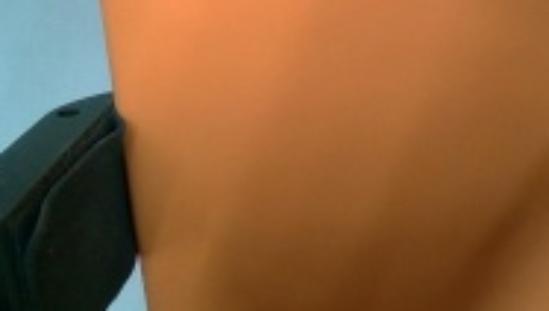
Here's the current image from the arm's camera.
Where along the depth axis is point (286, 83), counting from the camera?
~7.9 cm
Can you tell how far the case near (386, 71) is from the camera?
~7.7 cm
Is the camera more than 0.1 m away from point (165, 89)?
no
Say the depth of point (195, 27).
~7.8 cm
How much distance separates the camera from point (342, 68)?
~7.7 cm
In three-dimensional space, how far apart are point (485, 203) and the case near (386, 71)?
~2.2 cm
